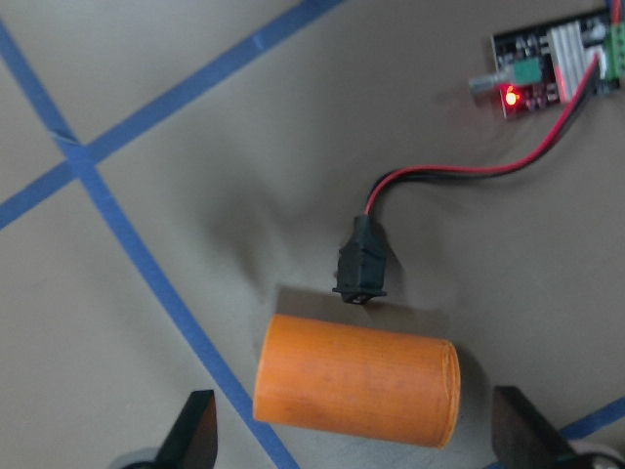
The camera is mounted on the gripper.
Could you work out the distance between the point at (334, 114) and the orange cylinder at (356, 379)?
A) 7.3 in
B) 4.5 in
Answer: B
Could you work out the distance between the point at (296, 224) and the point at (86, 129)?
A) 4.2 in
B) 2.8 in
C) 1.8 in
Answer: A
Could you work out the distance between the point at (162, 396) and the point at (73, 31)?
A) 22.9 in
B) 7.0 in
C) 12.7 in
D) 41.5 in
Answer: B
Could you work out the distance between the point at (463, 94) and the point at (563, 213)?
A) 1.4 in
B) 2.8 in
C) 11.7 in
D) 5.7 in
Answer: B
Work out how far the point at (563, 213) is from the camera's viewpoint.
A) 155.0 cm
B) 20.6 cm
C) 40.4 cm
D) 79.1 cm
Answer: B
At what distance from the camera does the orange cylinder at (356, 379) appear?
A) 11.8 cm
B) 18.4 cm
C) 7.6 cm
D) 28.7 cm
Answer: B
